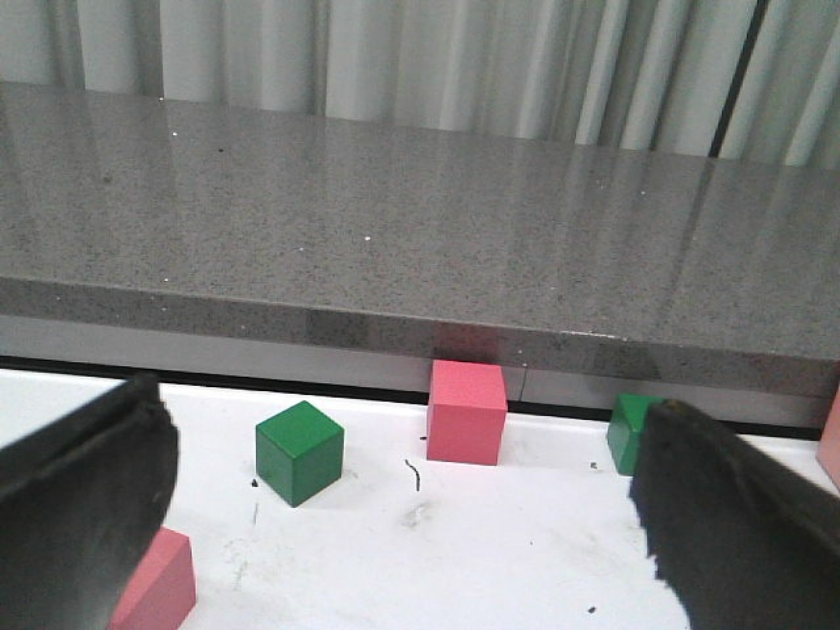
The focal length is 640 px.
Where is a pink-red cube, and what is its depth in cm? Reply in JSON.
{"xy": [467, 399], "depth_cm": 51.0}
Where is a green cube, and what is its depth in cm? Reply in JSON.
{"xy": [298, 440], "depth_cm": 46.9}
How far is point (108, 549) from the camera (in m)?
0.08
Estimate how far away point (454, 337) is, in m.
0.56
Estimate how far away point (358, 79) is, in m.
1.06
